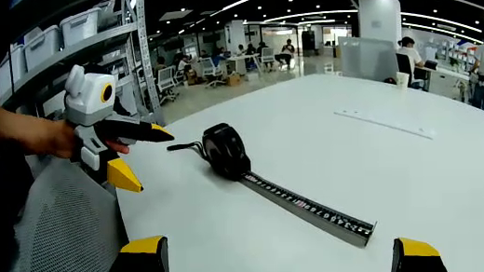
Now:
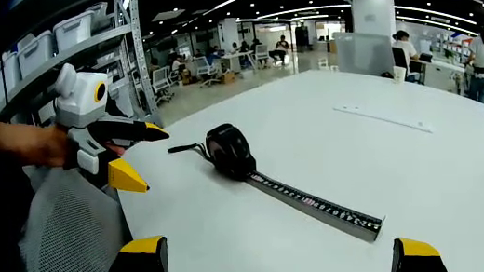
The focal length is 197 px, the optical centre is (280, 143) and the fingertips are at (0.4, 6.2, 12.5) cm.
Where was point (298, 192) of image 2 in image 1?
[290, 193]
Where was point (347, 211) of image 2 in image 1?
[338, 215]
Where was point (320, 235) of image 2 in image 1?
[313, 238]
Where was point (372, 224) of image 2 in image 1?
[363, 229]
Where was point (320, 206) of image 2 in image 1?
[311, 208]
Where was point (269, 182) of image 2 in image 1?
[262, 182]
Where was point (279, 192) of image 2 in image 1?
[272, 193]
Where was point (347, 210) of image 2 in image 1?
[338, 213]
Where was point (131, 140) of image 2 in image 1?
[136, 139]
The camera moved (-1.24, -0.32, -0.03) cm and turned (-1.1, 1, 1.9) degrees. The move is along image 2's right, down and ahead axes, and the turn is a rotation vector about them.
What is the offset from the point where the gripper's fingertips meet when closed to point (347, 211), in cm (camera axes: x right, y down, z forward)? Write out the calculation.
Match in image 1: (338, 215)
Lens distortion: small
Corrected for the turn = (338, 215) rotated by (1.1, -1, -1.9) degrees = (336, 209)
Disparity in x = 336 - 347 = -11 px
Pixels from centre = 336 - 280 = 56 px
Depth = (focal length * move right - pixels from centre * move ahead) / disparity = (197 * (-1.24) - 56 * (-0.03)) / (-11) = (-244.28 - (-1.68)) / (-11) = -242.6 / (-11) = 22.1 cm
Right of the camera ≈ 8.2 cm
Down from the camera ≈ 8.3 cm
From the fingertips = (right, down, depth) - fingertips = (8.2, 8.3, 22.1) - (0.4, 6.2, 12.5) = (7.8, 2.1, 9.6) cm
Would closing now pinch that exact spot? no
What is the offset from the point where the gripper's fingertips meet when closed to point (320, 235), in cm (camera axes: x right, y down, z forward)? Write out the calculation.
Match in image 1: (313, 238)
Lens distortion: too large to triangulate
Estimated depth ≈ 21.6 cm
Right of the camera ≈ 4.8 cm
Down from the camera ≈ 11.0 cm
From the fingertips = (right, down, depth) - fingertips = (4.8, 11.0, 21.6) - (0.4, 6.2, 12.5) = (4.4, 4.8, 9.1) cm
Would closing now pinch that exact spot? no
